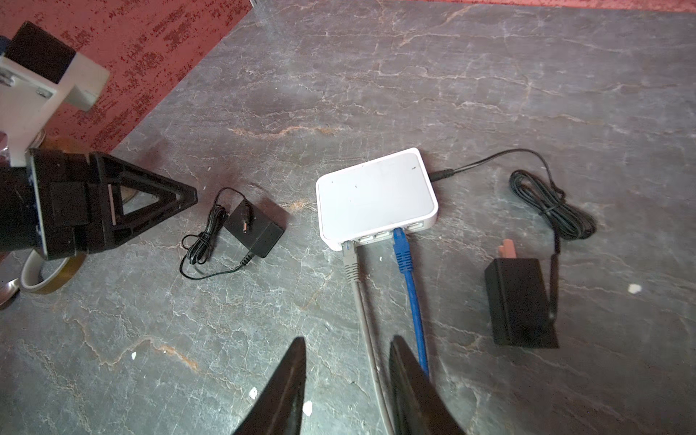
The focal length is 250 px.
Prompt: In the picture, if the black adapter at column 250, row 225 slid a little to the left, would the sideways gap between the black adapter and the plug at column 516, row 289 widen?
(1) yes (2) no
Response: 1

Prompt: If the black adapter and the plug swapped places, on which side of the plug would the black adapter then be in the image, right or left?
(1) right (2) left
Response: 1

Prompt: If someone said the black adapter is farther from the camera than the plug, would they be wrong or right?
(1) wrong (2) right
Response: 2

